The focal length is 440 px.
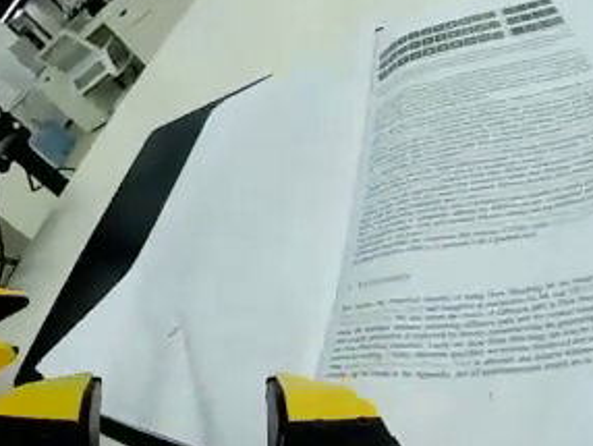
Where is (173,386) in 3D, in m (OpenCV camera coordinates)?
(-0.059, 0.085, 0.208)

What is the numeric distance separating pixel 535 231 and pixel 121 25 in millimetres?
2931

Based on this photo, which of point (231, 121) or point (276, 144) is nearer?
point (276, 144)

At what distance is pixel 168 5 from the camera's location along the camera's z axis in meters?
2.325

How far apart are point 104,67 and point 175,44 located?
252.4 centimetres

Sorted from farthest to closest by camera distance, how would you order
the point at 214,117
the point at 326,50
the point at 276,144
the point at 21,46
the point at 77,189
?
the point at 21,46 > the point at 77,189 > the point at 214,117 > the point at 326,50 > the point at 276,144

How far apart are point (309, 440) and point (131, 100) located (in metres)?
0.659

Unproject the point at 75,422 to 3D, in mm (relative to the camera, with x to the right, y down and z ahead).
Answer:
(-41, 41, 73)

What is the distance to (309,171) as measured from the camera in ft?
0.846

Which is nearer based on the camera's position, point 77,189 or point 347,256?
point 347,256

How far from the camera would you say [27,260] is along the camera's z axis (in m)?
0.473

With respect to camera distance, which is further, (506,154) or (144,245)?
(144,245)

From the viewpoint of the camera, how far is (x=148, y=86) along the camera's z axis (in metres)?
0.640

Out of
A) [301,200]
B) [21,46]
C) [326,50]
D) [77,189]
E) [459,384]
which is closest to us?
[459,384]

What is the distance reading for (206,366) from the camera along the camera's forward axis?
0.673 feet

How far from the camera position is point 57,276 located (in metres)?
0.388

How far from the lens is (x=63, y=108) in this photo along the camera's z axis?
10.435ft

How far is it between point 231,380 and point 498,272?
0.123 m

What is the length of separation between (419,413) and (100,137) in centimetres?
62.4

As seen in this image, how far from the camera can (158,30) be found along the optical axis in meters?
2.472

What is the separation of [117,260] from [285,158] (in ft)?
0.550

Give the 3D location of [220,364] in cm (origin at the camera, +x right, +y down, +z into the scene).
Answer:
(-3.4, 6.8, 20.1)

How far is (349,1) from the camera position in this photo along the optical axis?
396 millimetres
